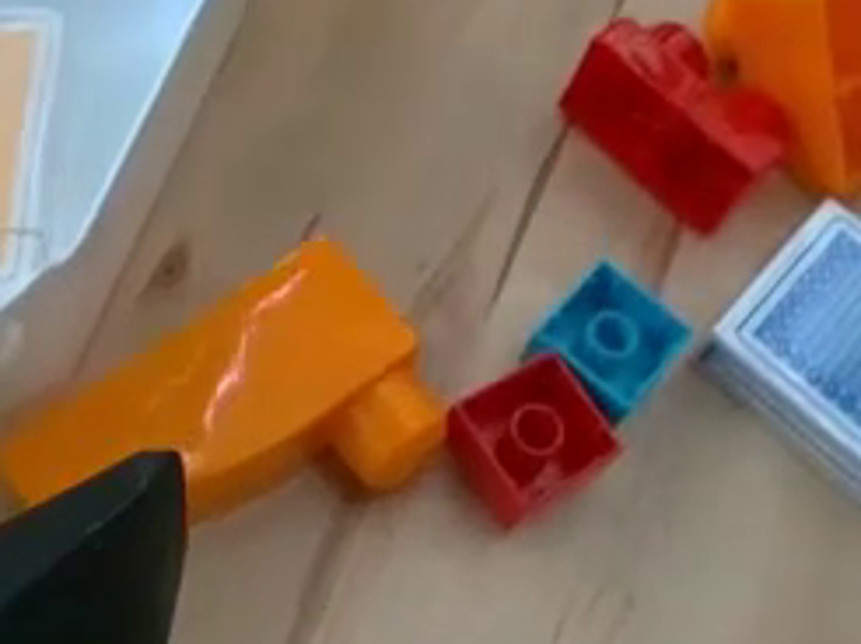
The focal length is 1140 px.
Keeping the orange block seen at (803, 33) visible while masking the blue block seen at (617, 334), from which side of the image should a card slide in: right or left?
Left.
Which side of the orange block seen at (803, 33), left or right, should a spoon go if it must sit between the orange block seen at (803, 33) and the blue block seen at (617, 334) in the picture?
Left.
